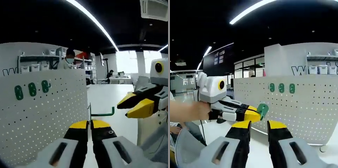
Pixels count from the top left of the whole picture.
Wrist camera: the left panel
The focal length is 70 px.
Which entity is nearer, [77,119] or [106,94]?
[77,119]

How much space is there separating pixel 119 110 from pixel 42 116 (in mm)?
596

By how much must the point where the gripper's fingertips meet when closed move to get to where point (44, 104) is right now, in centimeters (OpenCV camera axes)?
(-14.9, 2.2, 11.4)

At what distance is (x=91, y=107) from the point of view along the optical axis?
728mm

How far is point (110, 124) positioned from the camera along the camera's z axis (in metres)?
0.428

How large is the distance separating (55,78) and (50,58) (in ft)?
9.089

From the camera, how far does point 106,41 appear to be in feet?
11.891

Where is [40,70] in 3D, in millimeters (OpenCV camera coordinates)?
(-1342, -427, 1969)

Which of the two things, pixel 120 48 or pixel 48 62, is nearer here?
pixel 48 62

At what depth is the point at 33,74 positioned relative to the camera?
202mm

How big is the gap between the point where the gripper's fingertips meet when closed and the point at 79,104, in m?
0.294

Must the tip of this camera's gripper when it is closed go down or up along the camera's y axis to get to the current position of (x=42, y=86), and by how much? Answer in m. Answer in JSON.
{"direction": "up", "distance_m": 0.045}

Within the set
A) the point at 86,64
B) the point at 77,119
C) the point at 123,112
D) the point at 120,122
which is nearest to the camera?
the point at 77,119

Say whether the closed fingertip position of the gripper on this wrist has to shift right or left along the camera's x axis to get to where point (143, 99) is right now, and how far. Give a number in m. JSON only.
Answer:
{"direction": "right", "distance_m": 0.126}

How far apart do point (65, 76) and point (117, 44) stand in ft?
15.719

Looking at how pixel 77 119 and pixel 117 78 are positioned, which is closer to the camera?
pixel 77 119

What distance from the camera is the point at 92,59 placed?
459.8cm

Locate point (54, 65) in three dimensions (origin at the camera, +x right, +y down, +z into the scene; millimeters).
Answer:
(-1316, -804, 2997)

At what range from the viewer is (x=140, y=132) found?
865 millimetres

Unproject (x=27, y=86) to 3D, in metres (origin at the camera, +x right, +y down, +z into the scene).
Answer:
(-0.178, 0.007, 0.185)

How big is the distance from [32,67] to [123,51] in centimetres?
553.6

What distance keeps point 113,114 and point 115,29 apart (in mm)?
3498

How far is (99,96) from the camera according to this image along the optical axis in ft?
3.447

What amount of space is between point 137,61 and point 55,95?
5.796 meters

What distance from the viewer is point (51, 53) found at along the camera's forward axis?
2.322 metres

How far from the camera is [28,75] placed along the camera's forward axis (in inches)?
7.28

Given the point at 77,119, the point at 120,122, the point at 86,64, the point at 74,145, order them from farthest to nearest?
the point at 86,64
the point at 120,122
the point at 77,119
the point at 74,145
